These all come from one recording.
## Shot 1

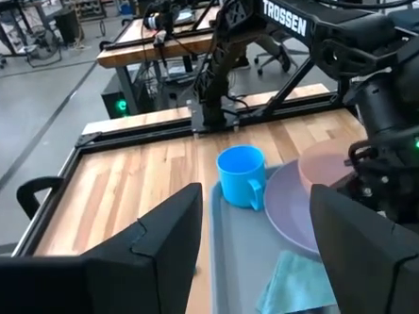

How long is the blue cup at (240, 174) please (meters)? 0.115
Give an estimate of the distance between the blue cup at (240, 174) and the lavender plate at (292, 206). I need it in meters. 0.118
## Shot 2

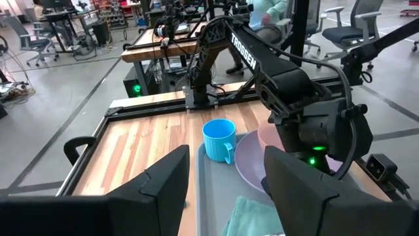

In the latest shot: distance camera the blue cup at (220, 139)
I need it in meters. 0.516
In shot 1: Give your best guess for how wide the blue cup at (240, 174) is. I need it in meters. 0.082
